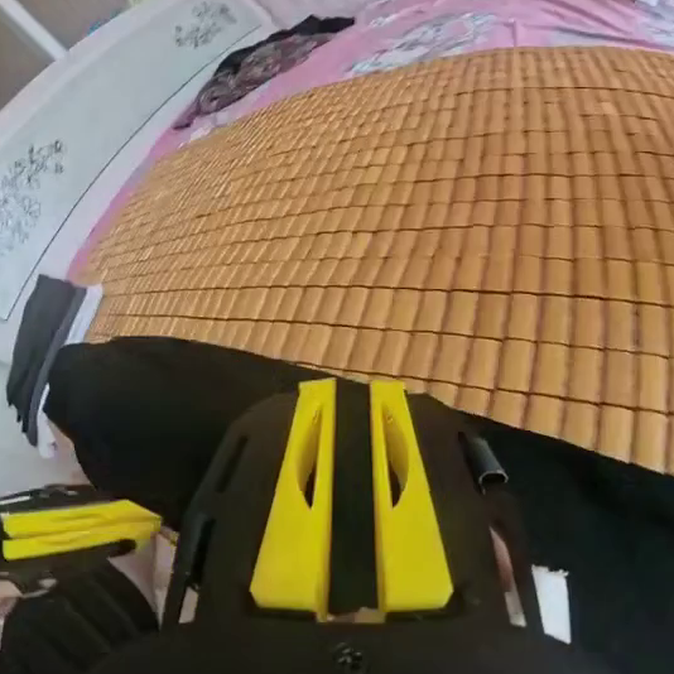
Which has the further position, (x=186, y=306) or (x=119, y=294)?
(x=119, y=294)

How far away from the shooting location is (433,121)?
0.501 metres

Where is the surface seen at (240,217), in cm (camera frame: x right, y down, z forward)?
(-16.8, -20.9, 59.4)

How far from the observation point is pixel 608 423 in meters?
0.206

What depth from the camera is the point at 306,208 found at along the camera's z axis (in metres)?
0.517

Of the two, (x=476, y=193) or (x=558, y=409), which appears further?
(x=476, y=193)

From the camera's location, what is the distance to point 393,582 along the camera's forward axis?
2.18 inches

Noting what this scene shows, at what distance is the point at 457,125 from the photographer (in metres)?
0.468

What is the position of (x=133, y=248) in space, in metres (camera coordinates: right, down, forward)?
(-0.526, -0.241, 0.829)

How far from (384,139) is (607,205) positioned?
359 millimetres

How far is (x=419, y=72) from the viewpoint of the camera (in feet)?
2.051

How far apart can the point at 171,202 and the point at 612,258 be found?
93.9cm

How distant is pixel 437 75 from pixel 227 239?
1.699 feet

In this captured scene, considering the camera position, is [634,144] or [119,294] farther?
[119,294]

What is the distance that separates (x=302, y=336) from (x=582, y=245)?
0.302m

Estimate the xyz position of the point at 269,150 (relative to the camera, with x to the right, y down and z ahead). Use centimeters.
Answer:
(-14.4, -39.4, 69.6)

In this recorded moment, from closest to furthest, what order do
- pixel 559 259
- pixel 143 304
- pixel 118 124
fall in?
pixel 559 259 < pixel 143 304 < pixel 118 124

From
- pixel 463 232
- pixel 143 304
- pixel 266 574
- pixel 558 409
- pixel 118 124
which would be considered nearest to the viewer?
pixel 266 574

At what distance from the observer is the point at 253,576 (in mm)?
56

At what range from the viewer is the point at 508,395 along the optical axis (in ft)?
0.837

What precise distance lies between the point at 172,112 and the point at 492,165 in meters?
1.610

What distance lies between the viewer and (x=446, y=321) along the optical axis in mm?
315

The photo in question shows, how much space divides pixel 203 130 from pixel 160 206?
17.47 inches
